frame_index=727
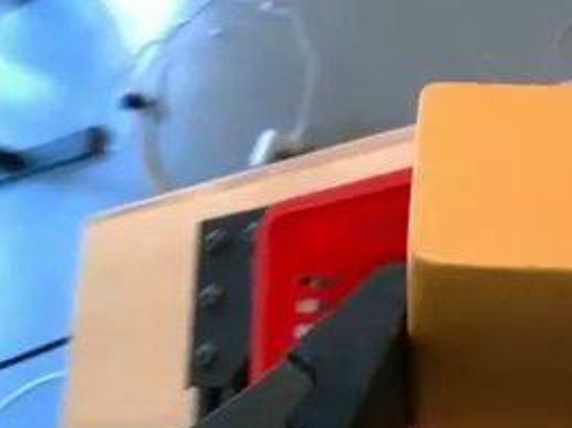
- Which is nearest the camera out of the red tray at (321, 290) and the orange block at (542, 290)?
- The orange block is closest.
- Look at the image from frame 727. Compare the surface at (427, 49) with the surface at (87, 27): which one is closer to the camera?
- The surface at (427, 49), by the look of it.
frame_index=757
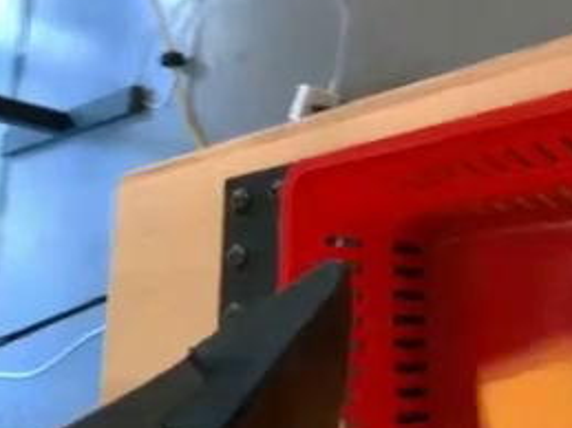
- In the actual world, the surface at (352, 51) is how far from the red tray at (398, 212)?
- About 130.4 centimetres.
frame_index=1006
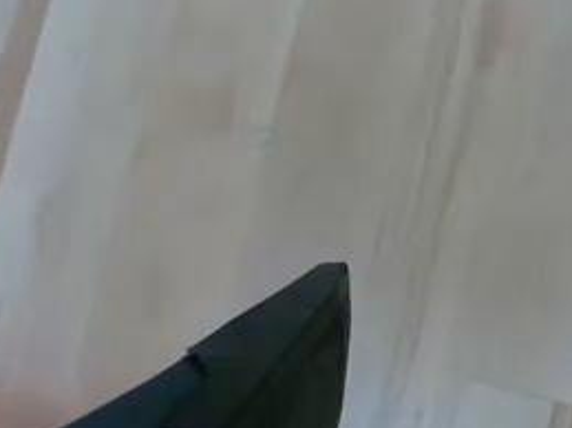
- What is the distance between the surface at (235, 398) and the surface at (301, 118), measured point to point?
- Around 19.4 centimetres, point to point.
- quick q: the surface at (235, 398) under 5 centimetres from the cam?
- No
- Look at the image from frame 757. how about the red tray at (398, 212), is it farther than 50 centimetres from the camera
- No
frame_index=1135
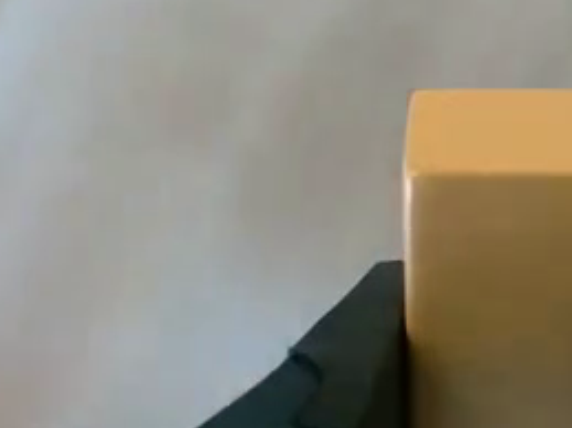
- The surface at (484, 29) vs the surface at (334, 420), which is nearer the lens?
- Should be the surface at (334, 420).
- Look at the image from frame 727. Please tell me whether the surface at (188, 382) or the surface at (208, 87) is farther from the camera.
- That would be the surface at (208, 87).
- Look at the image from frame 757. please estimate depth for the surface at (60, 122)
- Approximately 223.2 centimetres.
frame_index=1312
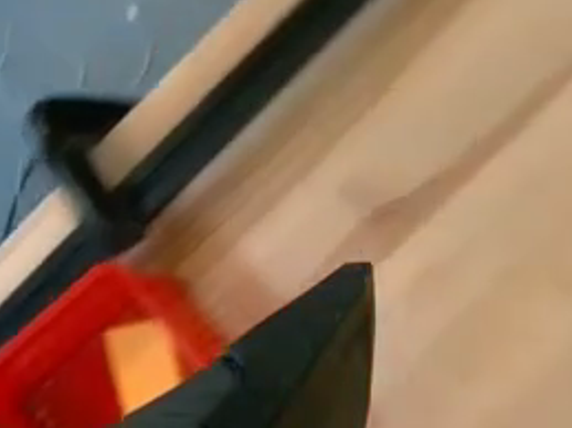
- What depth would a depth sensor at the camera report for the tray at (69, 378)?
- I'd estimate 39.2 centimetres.
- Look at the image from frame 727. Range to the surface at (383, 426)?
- Maybe 8.1 centimetres.
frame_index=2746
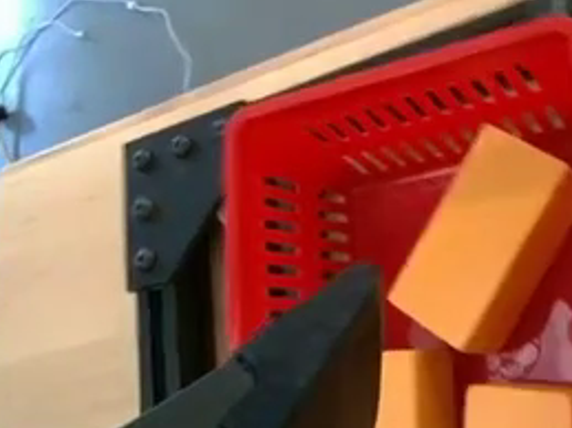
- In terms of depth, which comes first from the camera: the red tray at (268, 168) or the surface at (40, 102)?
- The red tray at (268, 168) is the nearer one.
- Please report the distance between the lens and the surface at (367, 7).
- Maybe 126.9 centimetres.
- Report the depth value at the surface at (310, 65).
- It's 28.3 centimetres away.
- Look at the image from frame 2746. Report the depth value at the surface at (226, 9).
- 148.3 centimetres or so.
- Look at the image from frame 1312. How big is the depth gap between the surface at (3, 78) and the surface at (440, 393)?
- Just about 100.8 centimetres.
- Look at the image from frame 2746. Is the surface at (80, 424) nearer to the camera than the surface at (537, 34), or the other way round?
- Going with the surface at (537, 34).
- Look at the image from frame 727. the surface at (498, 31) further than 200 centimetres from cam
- No
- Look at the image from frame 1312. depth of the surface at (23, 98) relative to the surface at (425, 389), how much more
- About 99.7 centimetres.
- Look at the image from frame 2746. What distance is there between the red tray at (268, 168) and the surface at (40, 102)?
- About 161.7 centimetres, straight-line.
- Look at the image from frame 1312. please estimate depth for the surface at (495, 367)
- Looks like 33.6 centimetres.
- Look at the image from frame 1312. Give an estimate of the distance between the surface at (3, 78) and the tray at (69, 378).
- Approximately 107.7 centimetres.
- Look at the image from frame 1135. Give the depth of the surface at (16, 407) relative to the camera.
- 23.6 centimetres from the camera.
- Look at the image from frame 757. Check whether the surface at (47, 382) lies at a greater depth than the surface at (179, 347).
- Yes
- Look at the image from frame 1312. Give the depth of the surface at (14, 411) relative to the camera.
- 39.5 centimetres or so.
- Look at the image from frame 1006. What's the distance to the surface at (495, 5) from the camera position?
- Somewhere near 24.2 centimetres.
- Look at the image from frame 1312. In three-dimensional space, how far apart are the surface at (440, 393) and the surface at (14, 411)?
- The distance is about 21.1 centimetres.
